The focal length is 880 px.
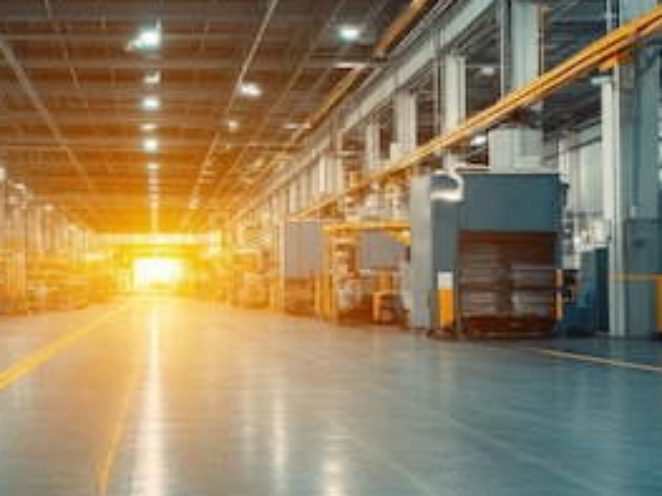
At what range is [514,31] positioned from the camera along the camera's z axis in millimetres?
23943

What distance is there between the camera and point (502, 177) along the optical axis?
20.2 meters

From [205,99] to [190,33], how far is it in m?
7.42

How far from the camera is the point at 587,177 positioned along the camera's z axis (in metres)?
40.7

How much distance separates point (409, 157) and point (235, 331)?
326 inches

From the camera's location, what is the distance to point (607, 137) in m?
20.5

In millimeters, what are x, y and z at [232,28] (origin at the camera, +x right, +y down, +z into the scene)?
(-3175, -6944, 28348)

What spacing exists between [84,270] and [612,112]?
142 feet

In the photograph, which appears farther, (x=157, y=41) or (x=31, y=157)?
(x=31, y=157)

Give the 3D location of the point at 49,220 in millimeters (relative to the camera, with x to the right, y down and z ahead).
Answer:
(-23672, -2423, 71880)

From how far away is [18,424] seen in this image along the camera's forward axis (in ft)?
25.0

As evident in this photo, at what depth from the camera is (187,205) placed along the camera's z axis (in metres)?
77.2

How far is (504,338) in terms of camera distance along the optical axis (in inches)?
835

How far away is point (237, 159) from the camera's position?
5162 cm

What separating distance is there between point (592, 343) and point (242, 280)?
31382 mm

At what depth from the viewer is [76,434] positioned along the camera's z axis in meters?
7.19

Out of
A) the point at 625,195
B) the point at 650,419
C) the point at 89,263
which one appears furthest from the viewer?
the point at 89,263

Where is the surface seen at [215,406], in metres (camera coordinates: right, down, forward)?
(-1.21, 1.66, 9.14)

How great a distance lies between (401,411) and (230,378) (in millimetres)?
3444

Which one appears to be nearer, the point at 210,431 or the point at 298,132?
the point at 210,431

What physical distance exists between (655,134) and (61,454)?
16809 millimetres

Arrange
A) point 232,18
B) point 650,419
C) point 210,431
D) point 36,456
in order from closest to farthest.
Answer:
point 36,456, point 210,431, point 650,419, point 232,18
